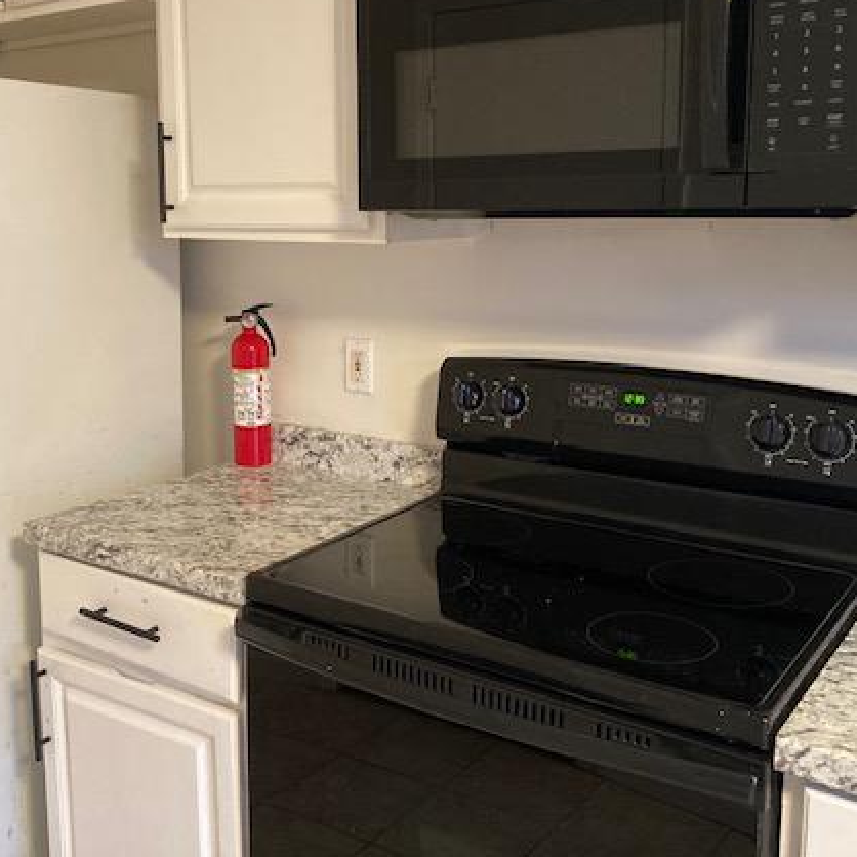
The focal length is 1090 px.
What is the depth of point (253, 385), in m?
2.234
